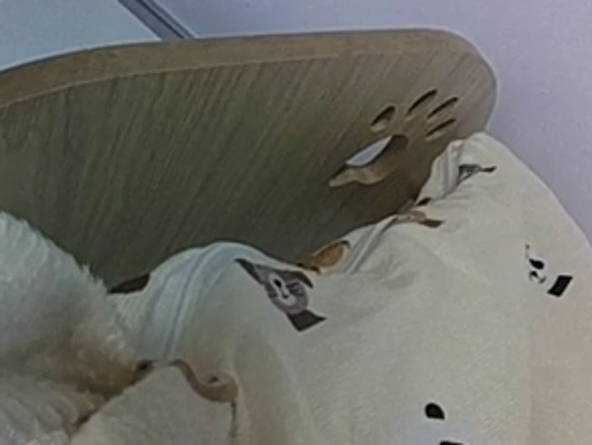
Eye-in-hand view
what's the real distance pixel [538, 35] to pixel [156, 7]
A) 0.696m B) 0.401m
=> B)
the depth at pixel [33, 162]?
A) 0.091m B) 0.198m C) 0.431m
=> B)
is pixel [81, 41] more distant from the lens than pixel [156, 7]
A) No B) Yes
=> A)
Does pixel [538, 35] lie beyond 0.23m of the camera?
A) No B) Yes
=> B)
